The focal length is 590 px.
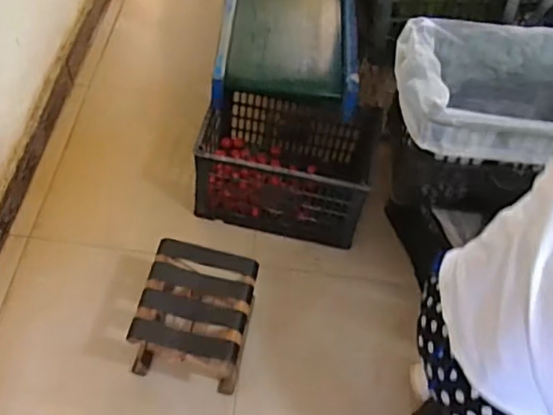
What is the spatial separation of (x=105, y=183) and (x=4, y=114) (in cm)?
30.6

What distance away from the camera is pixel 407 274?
1.51 meters

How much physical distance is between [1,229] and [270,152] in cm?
71.7

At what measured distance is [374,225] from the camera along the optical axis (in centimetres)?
155.5

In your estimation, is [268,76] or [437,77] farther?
[268,76]

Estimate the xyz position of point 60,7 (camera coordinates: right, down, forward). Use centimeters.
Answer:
(-61.3, -56.8, 164.0)

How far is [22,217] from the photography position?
4.811 ft

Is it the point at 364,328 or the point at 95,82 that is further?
the point at 95,82

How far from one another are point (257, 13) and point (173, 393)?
37.85 inches

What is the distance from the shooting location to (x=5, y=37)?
4.384 ft

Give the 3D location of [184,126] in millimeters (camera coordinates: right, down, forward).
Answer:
(-271, -239, 1722)

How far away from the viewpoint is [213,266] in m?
1.27

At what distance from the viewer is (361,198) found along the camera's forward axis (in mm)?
1431

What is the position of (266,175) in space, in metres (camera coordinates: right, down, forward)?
(-0.025, -0.079, 1.472)

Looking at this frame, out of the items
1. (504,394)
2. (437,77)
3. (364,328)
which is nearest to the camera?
(504,394)

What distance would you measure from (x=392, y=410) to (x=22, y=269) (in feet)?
2.97

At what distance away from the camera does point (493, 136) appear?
3.754 ft

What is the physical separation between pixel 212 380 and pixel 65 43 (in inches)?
41.99

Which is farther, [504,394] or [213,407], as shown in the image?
[213,407]

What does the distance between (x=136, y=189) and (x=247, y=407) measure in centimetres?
63.4

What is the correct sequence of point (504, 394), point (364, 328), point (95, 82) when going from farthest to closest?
point (95, 82) → point (364, 328) → point (504, 394)

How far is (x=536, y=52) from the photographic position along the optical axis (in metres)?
1.27

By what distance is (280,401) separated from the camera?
1.27 m
